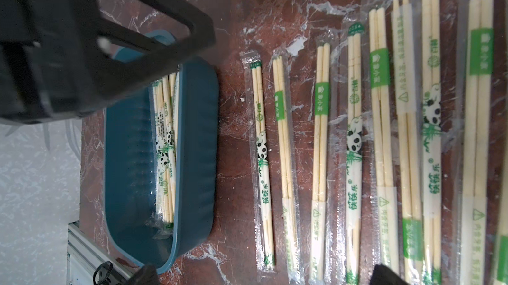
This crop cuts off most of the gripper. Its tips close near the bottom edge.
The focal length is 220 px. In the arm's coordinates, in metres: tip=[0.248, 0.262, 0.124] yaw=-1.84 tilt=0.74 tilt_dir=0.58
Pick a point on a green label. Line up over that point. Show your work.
Green label: pixel (380, 58)
Where the gripper would land: (337, 213)
Gap right in the picture: about 0.032 m
Gap up in the picture: about 0.117 m
Picture right, in the arm's axes = (cos(yaw), sin(yaw)) = (cos(-1.84), sin(-1.84)) = (-0.266, -0.964)
Picture up, in the arm's axes = (-sin(yaw), cos(yaw)) = (0.964, -0.266)
Move = gap right * picture right + gap up * picture up = 0.032 * (-0.266, -0.964) + 0.117 * (0.964, -0.266) = (0.104, -0.062) m
Target = tip + move = (0.248, 0.262) + (0.104, -0.062) = (0.352, 0.200) m
Distance to move = sqrt(0.104^2 + (-0.062)^2) = 0.121 m
Lined up to begin with (within 0.02 m)? 0.121 >= 0.02, so no
